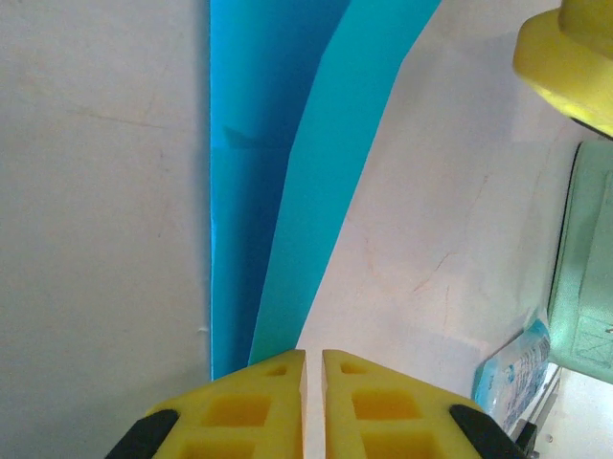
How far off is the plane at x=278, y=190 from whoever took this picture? The plane at x=278, y=190 sits about 8.8 centimetres away.
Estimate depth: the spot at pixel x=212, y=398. It's about 6.7 centimetres away.
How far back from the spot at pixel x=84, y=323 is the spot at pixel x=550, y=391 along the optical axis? 46.1 centimetres farther.
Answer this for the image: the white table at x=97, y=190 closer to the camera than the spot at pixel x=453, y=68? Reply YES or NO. YES.
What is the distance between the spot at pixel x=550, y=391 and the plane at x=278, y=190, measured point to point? It's about 60.9 centimetres.
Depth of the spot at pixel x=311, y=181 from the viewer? Maybe 9.5 centimetres.
